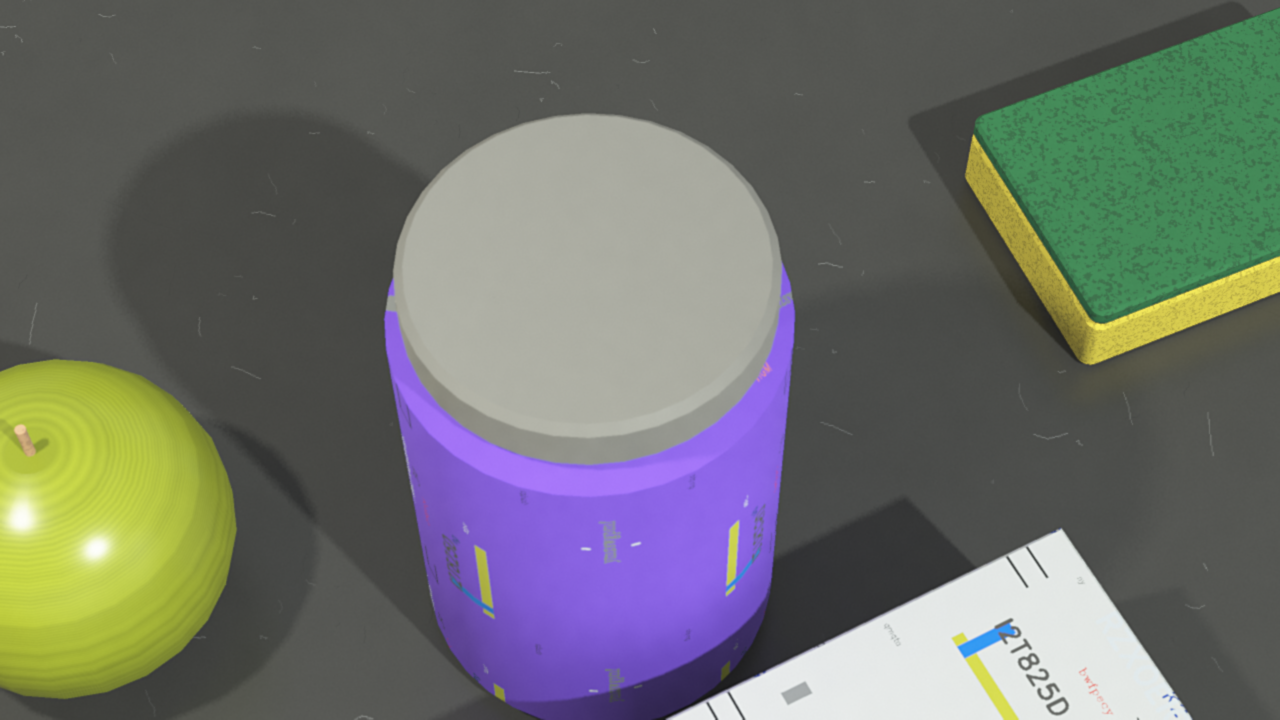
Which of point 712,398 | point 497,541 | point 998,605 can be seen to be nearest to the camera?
point 712,398

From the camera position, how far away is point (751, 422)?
494mm

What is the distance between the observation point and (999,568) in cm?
55.8

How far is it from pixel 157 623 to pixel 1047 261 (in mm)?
252

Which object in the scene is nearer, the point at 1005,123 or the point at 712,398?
the point at 712,398

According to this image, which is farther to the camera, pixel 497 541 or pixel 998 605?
pixel 998 605

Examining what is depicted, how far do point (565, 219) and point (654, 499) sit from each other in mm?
61

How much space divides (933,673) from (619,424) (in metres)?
0.116

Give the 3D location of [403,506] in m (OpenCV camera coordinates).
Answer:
(-0.062, 0.038, 0.627)

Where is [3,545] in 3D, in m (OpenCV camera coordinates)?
(-0.144, 0.042, 0.542)

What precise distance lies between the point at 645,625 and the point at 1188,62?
0.795 ft

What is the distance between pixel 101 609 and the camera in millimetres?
548

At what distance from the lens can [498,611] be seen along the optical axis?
1.789ft

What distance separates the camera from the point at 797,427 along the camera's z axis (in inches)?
25.13

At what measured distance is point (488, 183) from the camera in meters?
0.502

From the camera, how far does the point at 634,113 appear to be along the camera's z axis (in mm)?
693

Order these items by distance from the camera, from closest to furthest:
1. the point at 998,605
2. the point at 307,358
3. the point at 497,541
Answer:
the point at 497,541 < the point at 998,605 < the point at 307,358

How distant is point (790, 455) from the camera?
2.080 ft

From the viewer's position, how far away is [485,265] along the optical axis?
491 millimetres

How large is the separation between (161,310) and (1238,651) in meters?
0.299

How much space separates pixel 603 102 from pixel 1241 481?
0.687ft

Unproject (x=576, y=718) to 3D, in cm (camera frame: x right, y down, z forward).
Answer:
(-1.5, 8.7, 58.4)
